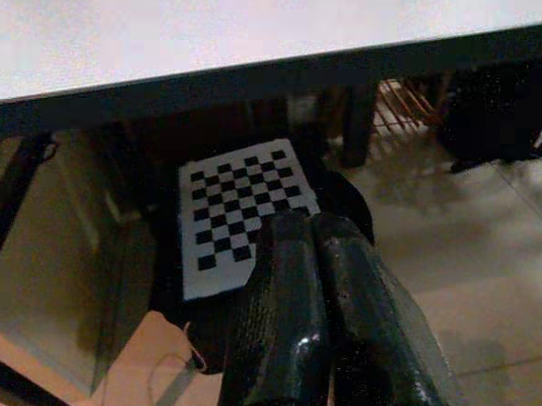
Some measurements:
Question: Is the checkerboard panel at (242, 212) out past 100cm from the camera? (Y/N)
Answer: N

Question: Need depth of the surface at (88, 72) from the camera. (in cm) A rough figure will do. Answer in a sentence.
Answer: It's roughly 16cm from the lens.

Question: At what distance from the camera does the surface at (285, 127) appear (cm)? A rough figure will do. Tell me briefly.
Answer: About 116cm.

